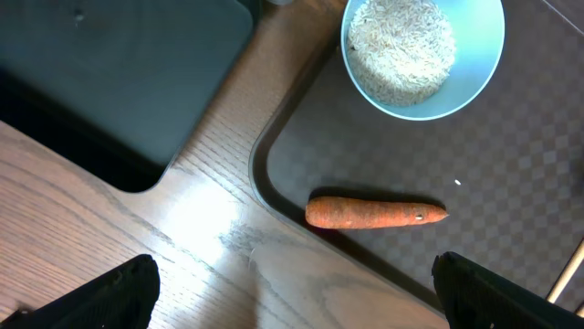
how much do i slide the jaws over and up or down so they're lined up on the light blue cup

right 140 mm, up 76 mm

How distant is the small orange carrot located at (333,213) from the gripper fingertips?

160 mm

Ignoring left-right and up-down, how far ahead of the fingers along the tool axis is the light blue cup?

183 mm

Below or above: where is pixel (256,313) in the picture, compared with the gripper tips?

below

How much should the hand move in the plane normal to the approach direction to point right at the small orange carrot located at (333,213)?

right 34 mm, down 75 mm

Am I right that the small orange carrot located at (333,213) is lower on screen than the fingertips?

no

